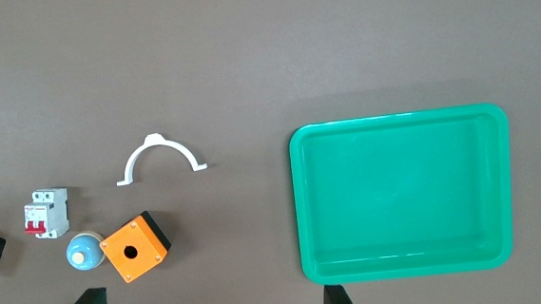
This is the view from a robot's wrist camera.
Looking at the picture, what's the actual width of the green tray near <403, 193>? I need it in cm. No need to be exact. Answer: 33 cm.
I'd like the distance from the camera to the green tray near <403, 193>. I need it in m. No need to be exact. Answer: 0.60 m.
